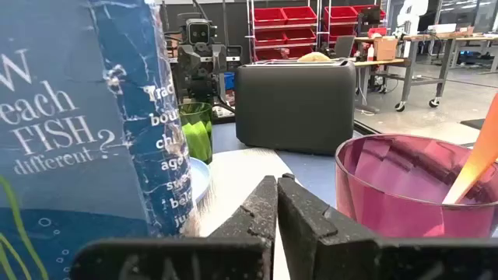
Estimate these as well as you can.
**How far must the end effector move forward until its tips are level with the spoon?**
about 4.9 centimetres

**L/R offset to the light-blue plate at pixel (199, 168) from the tips?**
9.6 centimetres to the left

**L/R offset to the spoon from the tips?**
13.8 centimetres to the right

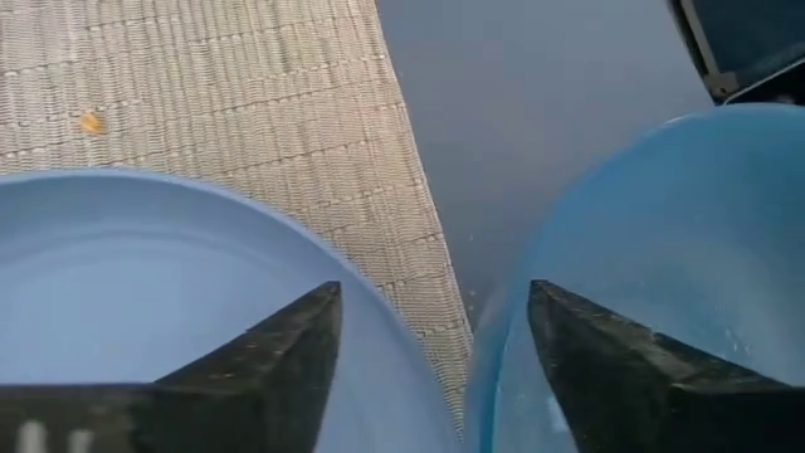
**How far must the end effector move forward until its tips are level with the blue bowl at pixel (669, 238)?**
about 3.0 centimetres

**L/R offset to the light-blue plate at pixel (152, 262) from the tips?**
9.5 centimetres to the left

**L/R offset to the blue bowl at pixel (669, 238) from the tips?**
7.8 centimetres to the right

